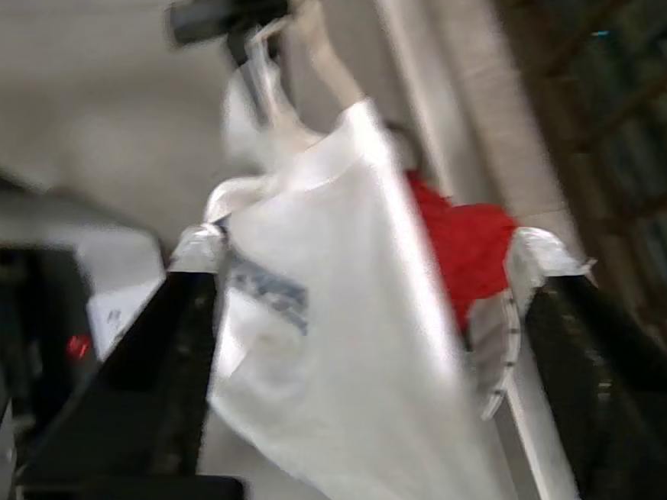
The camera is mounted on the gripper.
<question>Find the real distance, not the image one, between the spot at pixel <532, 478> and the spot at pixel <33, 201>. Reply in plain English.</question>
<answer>Looks like 88.5 cm.</answer>
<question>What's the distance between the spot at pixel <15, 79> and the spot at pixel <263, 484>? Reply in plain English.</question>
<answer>I get 87.8 cm.</answer>
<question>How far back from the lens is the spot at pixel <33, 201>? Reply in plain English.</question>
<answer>Roughly 69.1 cm.</answer>
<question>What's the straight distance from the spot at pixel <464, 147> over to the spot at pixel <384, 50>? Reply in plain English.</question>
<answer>Roughly 39.2 cm.</answer>
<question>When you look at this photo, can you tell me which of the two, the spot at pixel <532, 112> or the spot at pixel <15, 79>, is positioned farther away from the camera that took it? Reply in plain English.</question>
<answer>The spot at pixel <15, 79>, by depth.</answer>
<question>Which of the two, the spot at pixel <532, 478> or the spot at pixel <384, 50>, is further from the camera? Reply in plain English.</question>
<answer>I think the spot at pixel <384, 50>.</answer>
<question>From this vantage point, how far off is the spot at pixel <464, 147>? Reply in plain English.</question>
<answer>83.0 cm from the camera.</answer>
